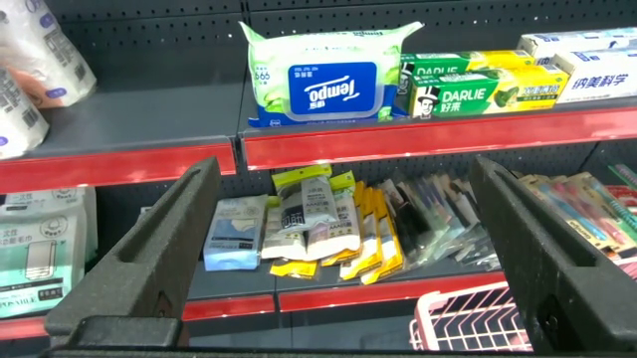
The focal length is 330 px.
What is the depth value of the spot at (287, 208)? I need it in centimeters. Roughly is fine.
About 78 centimeters.
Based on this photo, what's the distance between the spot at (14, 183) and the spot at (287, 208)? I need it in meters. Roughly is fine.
About 0.49 meters.
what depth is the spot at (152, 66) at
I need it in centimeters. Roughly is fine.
About 55 centimeters.
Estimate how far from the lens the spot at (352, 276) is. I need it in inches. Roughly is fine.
About 32 inches.
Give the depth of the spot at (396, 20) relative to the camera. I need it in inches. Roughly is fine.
About 24 inches.
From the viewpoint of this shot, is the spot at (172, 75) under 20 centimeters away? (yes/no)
No.
